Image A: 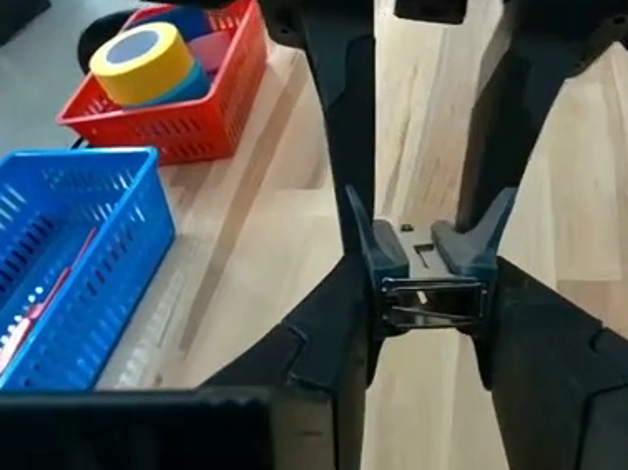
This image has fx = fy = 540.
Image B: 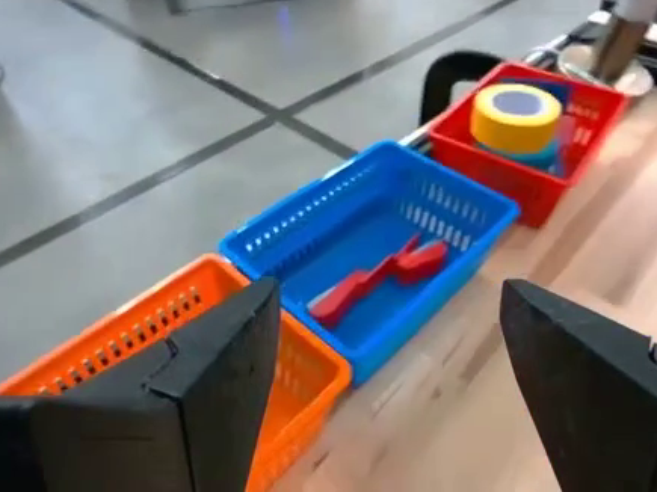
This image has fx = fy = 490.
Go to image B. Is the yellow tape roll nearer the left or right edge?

right

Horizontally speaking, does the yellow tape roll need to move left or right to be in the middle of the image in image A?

right

